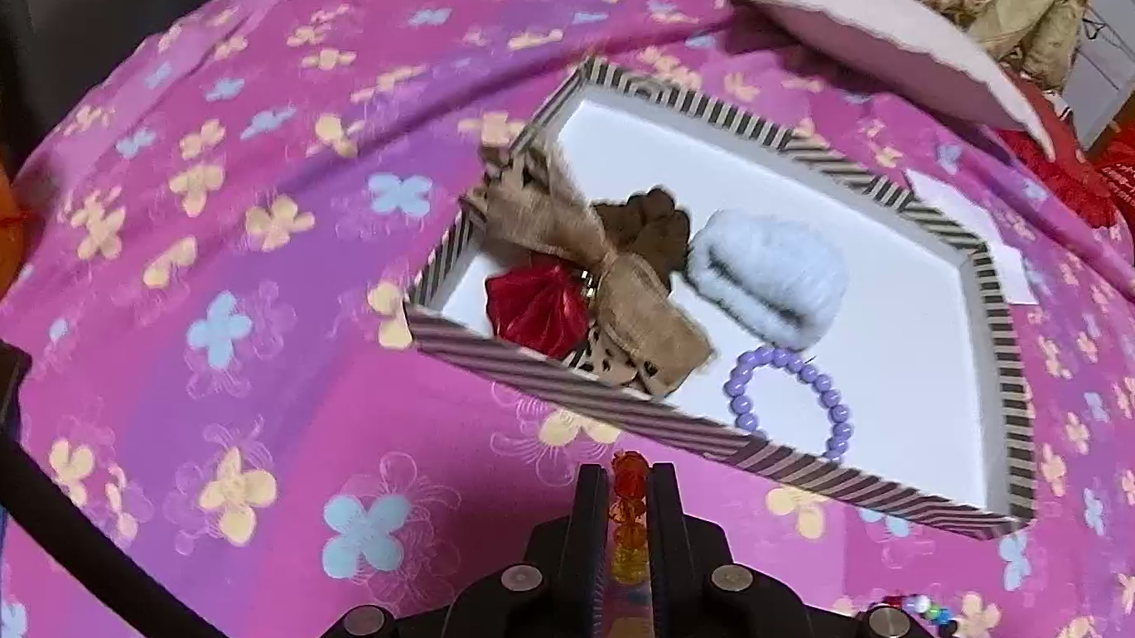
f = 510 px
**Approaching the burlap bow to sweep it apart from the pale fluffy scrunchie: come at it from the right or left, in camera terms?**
Right.

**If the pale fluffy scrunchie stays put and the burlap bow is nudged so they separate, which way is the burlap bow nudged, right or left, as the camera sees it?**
Left.

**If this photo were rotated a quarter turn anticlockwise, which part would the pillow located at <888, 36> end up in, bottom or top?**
Top.

